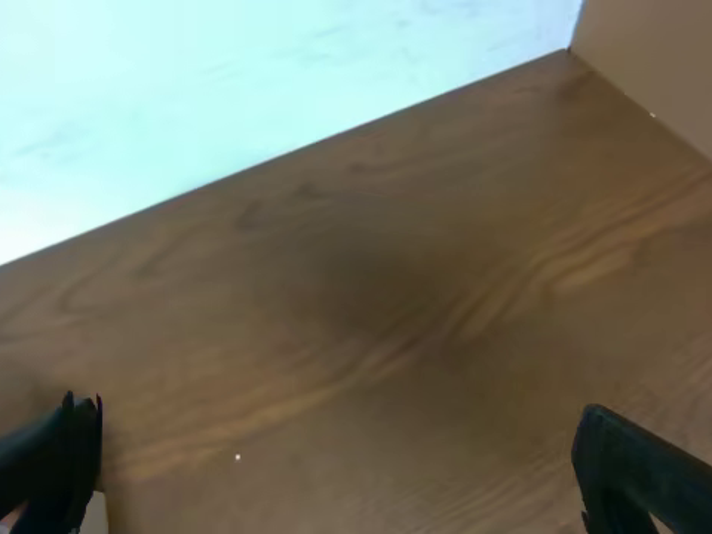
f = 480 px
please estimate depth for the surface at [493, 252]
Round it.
56 centimetres
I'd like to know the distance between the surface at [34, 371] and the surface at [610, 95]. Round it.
82 centimetres
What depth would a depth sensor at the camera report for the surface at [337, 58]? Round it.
61 centimetres
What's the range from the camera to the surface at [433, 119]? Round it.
69 centimetres
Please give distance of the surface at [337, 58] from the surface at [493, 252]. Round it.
31 centimetres
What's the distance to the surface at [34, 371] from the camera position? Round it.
52 centimetres
